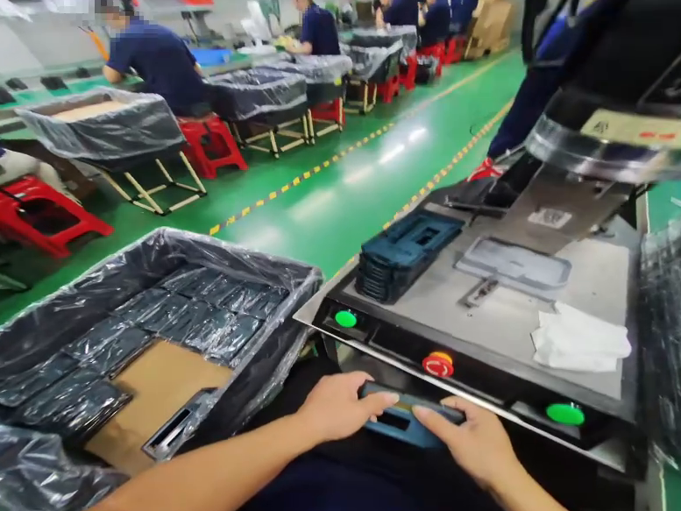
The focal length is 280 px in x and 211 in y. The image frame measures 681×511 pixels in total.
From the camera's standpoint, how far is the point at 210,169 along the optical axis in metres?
2.204

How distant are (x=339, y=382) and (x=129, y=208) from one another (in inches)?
90.69

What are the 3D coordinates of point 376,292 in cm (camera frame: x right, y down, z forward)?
(5.2, 7.0, 38.8)

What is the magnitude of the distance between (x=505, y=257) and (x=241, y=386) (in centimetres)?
53.8

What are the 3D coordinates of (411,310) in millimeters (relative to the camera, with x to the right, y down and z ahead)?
(105, 110, 404)

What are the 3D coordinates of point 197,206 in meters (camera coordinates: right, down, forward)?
(-1.027, -0.460, 1.995)

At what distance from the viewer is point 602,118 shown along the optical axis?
0.711 ft

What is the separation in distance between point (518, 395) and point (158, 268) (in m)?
0.917

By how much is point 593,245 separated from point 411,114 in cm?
333.7

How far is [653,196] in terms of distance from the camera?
714 mm

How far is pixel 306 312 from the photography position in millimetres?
483

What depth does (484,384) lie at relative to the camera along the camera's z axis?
355 mm

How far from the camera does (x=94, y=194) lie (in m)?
2.043

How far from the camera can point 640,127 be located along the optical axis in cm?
20.7

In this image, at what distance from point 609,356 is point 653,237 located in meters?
0.368

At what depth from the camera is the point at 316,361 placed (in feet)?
1.915

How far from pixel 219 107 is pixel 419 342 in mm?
2376

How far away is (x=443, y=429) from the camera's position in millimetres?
290
